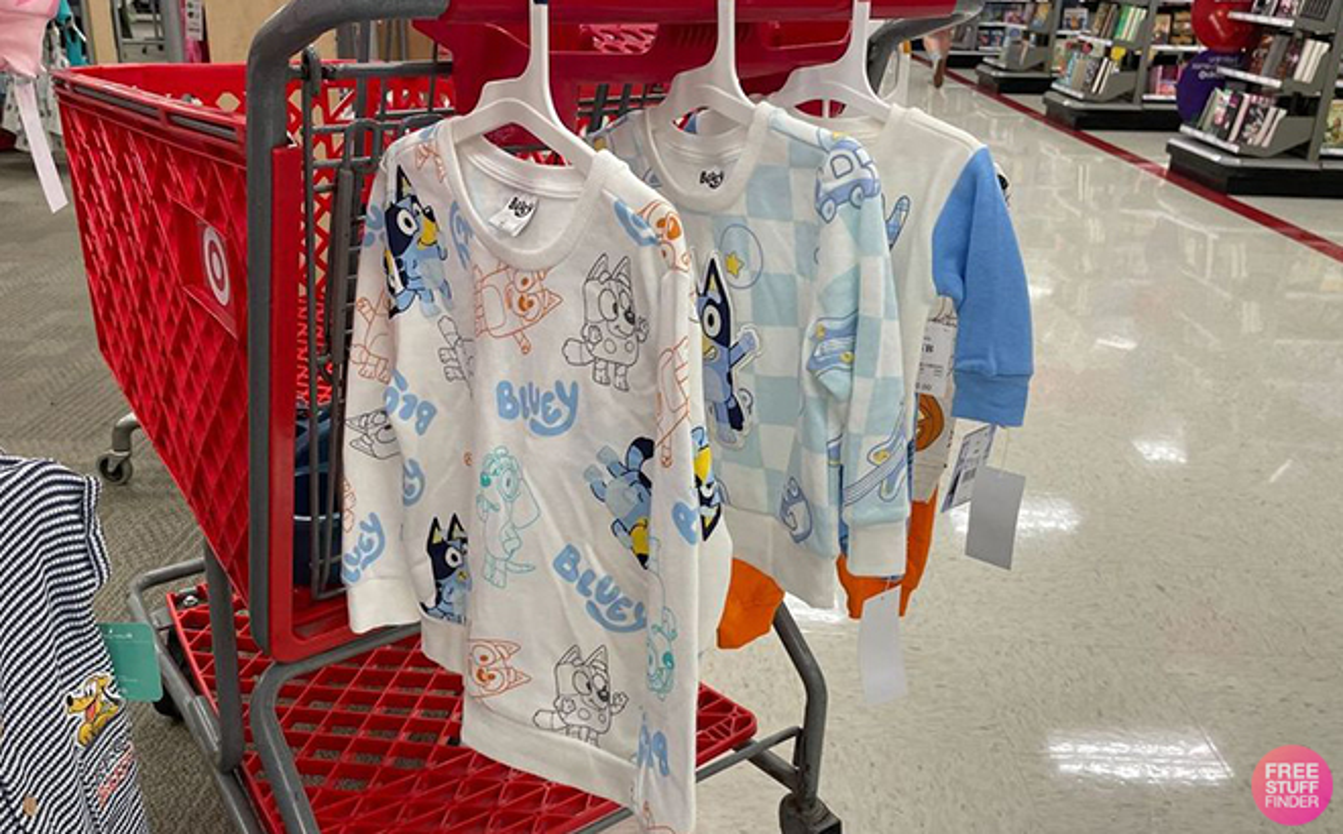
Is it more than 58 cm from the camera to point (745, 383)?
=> yes
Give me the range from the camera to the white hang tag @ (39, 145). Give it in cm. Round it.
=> 159
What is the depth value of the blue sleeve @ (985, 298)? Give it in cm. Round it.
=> 135
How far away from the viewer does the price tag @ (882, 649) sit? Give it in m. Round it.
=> 1.44
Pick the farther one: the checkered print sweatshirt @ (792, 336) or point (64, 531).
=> checkered print sweatshirt @ (792, 336)
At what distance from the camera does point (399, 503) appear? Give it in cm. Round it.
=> 134
